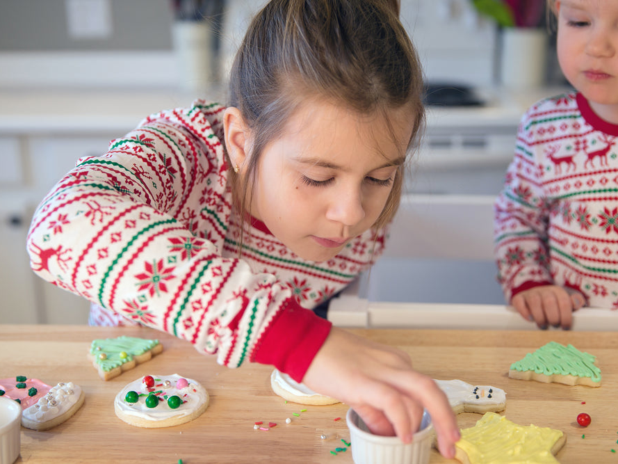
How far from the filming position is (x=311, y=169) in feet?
2.46

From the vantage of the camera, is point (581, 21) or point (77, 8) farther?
point (77, 8)

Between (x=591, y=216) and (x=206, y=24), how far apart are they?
151 cm

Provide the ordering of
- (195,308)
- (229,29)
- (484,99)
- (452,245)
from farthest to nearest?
(229,29) → (484,99) → (452,245) → (195,308)

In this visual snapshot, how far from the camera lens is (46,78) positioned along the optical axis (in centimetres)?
244

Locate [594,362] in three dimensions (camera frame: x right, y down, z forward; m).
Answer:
(0.35, 0.16, 0.79)

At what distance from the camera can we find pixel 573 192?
115cm

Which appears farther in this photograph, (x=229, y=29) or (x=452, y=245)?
(x=229, y=29)

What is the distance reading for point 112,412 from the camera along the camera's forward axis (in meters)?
0.72

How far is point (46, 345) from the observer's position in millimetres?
864

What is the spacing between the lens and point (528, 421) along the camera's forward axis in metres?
0.70

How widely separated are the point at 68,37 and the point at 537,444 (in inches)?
91.8

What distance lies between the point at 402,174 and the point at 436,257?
44 centimetres

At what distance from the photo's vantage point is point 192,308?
575 millimetres

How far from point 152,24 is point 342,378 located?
2.18 m

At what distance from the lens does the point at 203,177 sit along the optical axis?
984mm

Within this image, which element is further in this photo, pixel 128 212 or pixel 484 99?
pixel 484 99

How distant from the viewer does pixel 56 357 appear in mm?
837

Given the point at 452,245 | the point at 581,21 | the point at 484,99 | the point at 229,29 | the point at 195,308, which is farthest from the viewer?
the point at 229,29

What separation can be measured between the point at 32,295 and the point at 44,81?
2.85 ft

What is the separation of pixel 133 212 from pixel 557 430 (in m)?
0.49

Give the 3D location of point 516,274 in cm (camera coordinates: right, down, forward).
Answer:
(38, 8, 116)

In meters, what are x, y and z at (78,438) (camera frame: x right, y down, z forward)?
(-0.24, 0.21, 0.67)
